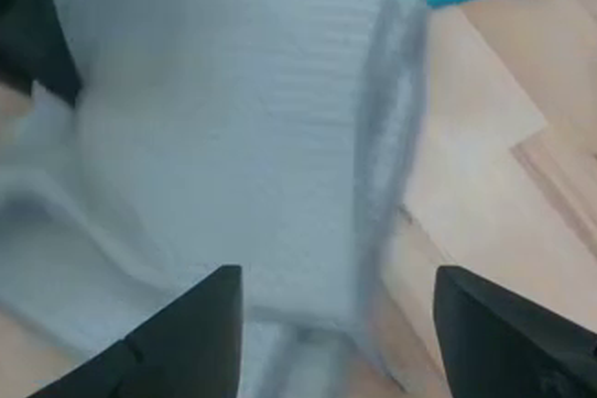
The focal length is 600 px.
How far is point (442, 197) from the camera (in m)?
0.252
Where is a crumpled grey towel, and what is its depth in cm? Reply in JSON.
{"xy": [226, 127], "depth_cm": 25.3}
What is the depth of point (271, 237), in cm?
24.3
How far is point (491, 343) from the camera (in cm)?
8.3
